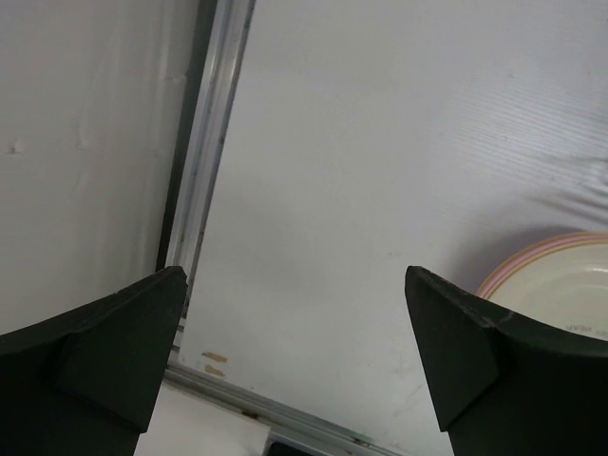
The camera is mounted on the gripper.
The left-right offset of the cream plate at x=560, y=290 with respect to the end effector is 0.242 metres right.
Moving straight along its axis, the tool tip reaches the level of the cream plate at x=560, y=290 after 0.091 metres.
